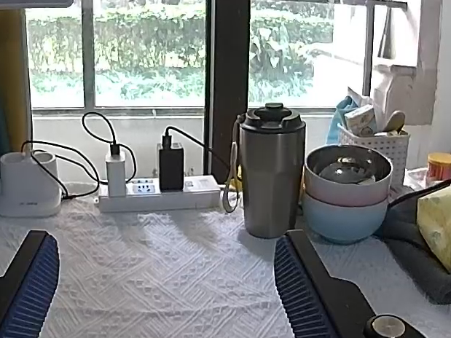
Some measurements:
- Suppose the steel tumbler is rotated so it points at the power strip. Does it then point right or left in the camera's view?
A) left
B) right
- A)
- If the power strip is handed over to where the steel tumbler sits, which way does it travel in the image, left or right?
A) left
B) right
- B)
